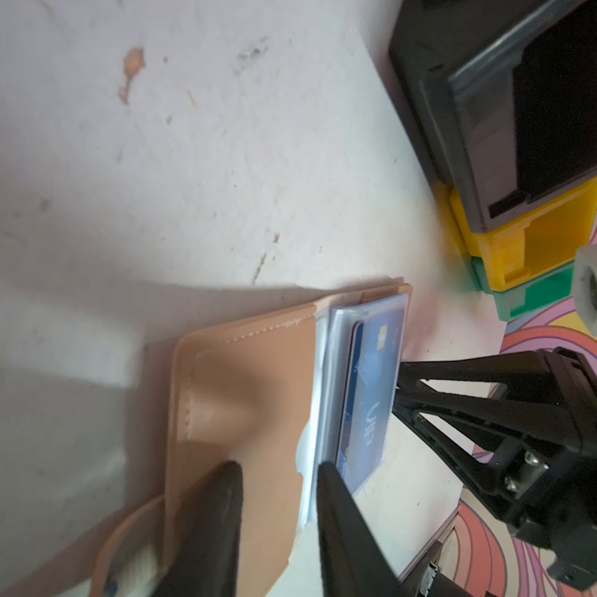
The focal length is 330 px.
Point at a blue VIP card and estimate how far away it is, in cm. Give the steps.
Pixel: (377, 334)
Edges: (357, 489), (380, 313)
Size in the image = √((380 - 357)² + (489 - 313)²) = 177 px
Physical size ≈ 8.4 cm
Depth = focal length × physical size / size in the image = 330 × 8.4 / 177 = 15.7 cm
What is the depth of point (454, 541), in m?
0.68
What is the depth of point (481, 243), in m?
0.21
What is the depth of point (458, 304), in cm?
31.9
